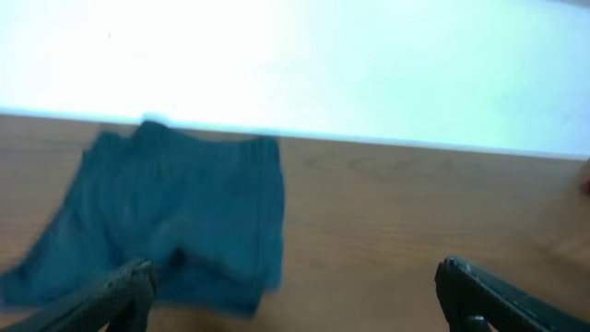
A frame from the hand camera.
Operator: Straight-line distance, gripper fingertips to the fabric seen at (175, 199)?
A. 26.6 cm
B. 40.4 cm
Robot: A
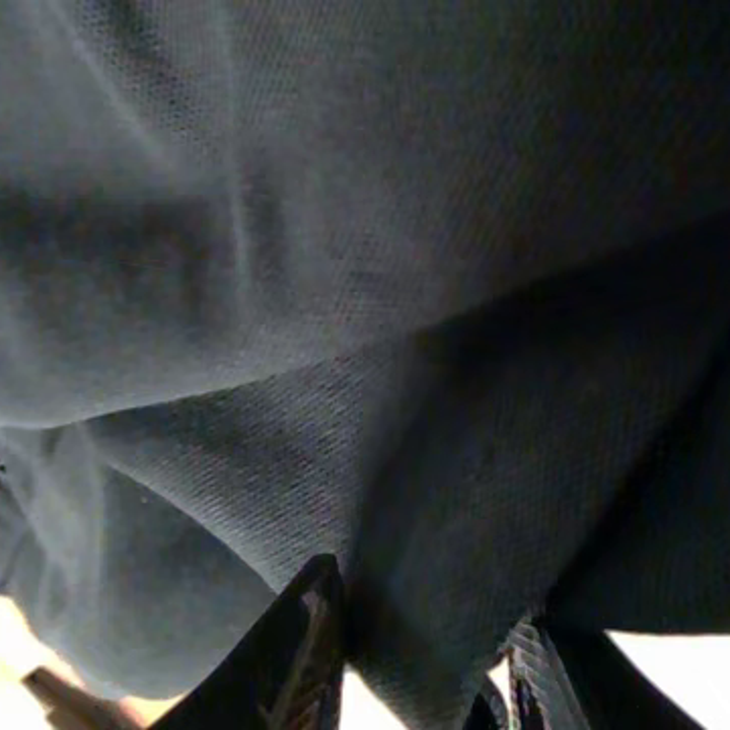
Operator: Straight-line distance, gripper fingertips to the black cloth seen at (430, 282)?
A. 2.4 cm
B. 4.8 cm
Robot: B
